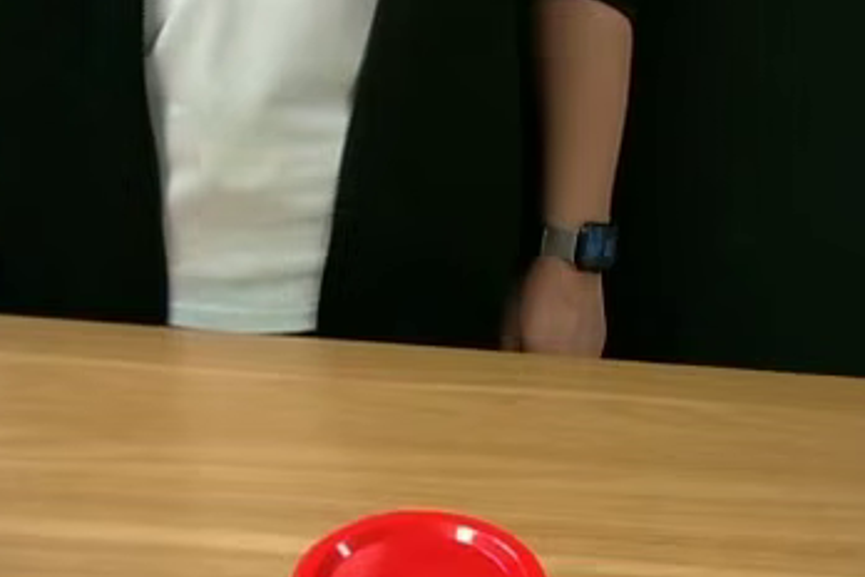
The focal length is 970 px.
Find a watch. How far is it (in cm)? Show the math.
Pixel: (585, 247)
Edge pixels: (543, 248), (617, 248)
Apparent size = 617 − 543 = 74 px
Real size ≈ 5.5 cm
Distance from the camera = focal length × real size ÷ apparent size = 970 × 5.5 ÷ 74 = 72.1 cm
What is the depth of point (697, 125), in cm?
79.8
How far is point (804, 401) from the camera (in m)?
0.604
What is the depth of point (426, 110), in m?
0.640
